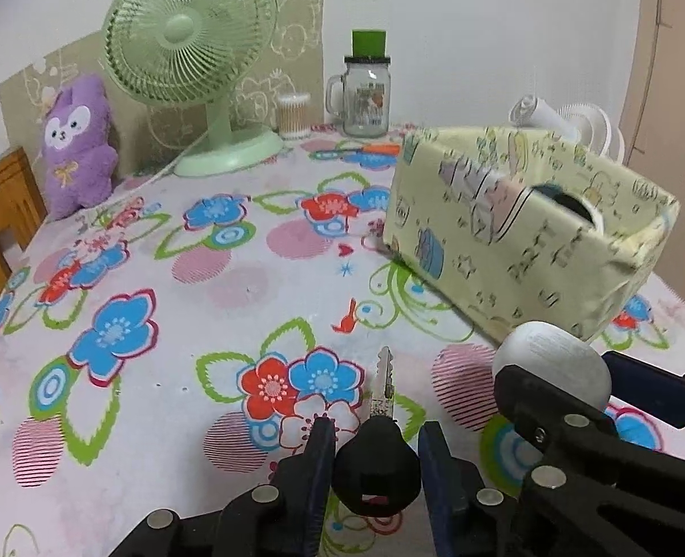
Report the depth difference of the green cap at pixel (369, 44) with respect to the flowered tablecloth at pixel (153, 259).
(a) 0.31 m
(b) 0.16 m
b
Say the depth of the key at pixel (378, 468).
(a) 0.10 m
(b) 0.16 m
a
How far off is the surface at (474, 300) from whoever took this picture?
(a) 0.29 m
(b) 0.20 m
b
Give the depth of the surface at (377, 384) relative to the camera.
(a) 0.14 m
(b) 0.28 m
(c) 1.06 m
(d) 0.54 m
a
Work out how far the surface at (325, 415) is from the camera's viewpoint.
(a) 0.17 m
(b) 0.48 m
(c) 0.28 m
a
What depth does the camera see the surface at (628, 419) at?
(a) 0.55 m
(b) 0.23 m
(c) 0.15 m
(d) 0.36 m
c
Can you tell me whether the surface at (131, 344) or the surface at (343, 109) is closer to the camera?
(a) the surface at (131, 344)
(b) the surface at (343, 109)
a
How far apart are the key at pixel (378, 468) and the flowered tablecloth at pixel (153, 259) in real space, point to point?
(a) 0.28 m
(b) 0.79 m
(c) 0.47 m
a
